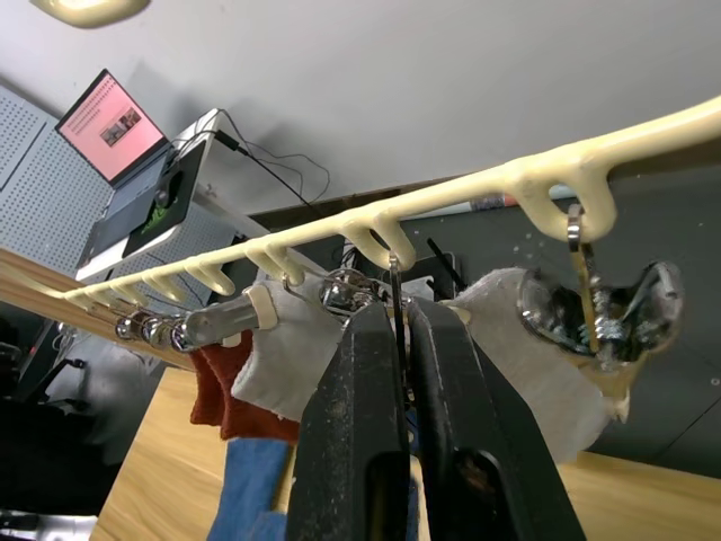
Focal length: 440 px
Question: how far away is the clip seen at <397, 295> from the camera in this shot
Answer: 10.3 centimeters

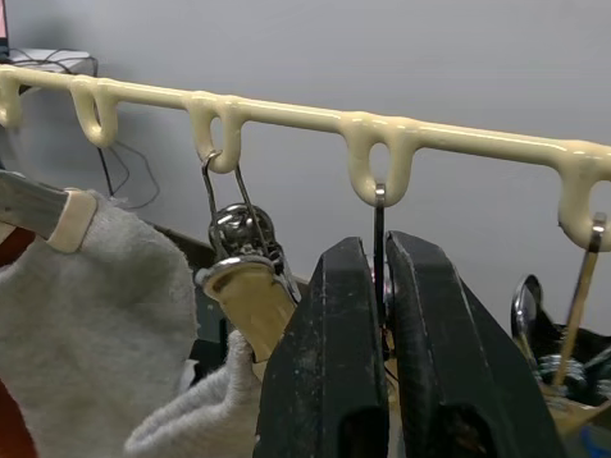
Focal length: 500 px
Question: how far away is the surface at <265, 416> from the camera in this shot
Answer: 6.4 centimeters

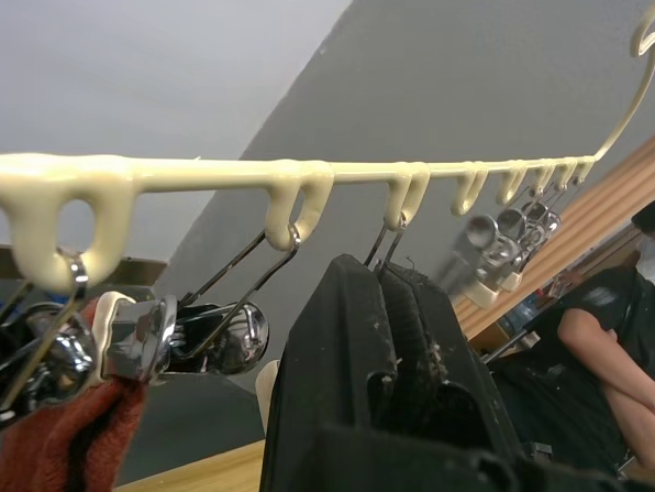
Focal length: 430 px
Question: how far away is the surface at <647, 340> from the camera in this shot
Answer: 97.4 centimeters

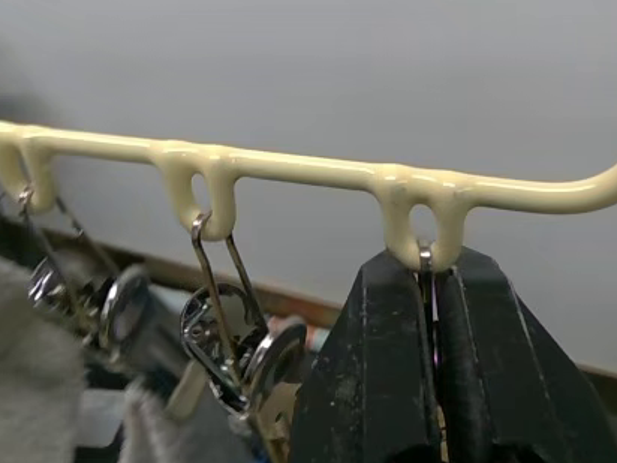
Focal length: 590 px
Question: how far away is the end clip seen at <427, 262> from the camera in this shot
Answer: 9.1 centimeters

